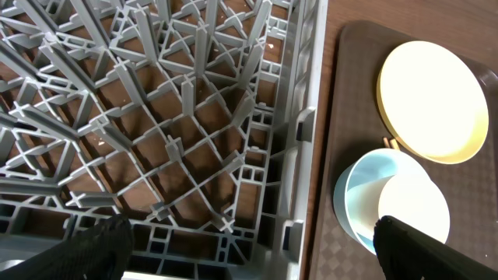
<question>Select whichever is farther from the gripper's fingertips, the yellow plate located at column 431, row 101 or the dish rack located at column 90, row 113.
a: the yellow plate b: the dish rack</question>
<answer>a: the yellow plate</answer>
<question>in the photo, does the dish rack located at column 90, row 113 have to go down or up to get to the light blue bowl located at column 384, row 162?
a: down b: up</question>
<answer>a: down</answer>
<question>Moving the light blue bowl located at column 384, row 162 horizontally to reach the dish rack located at column 90, row 113: right or left?
a: right b: left</question>
<answer>b: left</answer>
